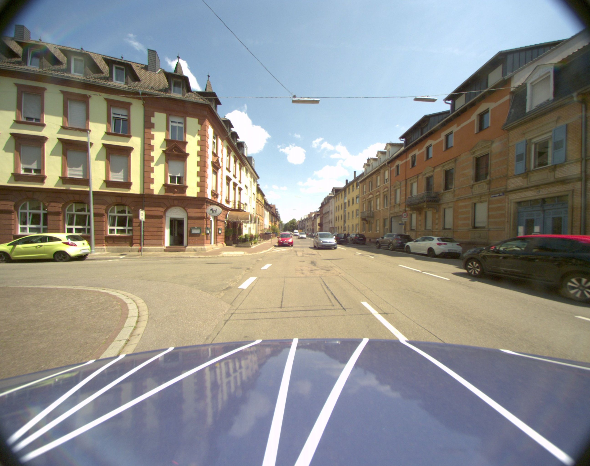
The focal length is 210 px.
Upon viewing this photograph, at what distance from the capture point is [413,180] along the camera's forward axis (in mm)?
22110

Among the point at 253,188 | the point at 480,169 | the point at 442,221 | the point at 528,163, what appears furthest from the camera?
the point at 253,188

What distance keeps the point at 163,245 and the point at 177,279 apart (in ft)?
31.8

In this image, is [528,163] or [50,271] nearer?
[50,271]

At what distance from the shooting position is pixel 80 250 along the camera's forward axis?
1140 centimetres

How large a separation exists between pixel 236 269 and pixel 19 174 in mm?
16100

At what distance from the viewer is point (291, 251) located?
18.1 metres

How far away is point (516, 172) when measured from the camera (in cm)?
1191

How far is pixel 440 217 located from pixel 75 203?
91.9 ft

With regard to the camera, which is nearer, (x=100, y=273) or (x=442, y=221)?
(x=100, y=273)

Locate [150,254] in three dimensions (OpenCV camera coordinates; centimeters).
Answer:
(-1052, 136, 1493)

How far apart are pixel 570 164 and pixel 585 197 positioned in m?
1.66

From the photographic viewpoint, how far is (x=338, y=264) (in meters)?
10.3

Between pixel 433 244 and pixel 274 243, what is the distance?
61.7ft

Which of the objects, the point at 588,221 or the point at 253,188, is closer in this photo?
the point at 588,221

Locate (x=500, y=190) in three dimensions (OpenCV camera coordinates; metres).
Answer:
(12.62, -2.77, 12.77)

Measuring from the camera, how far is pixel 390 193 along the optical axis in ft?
87.5

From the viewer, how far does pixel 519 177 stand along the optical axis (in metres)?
11.8

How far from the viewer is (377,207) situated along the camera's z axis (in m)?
31.2

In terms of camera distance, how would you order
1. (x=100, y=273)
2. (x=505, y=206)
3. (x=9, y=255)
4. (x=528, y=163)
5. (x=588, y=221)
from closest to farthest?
(x=100, y=273) → (x=588, y=221) → (x=9, y=255) → (x=528, y=163) → (x=505, y=206)

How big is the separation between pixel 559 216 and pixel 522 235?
1.85 metres

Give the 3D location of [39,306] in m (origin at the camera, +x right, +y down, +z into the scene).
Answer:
(-6.05, 1.68, 4.88)

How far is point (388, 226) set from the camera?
89.4 feet
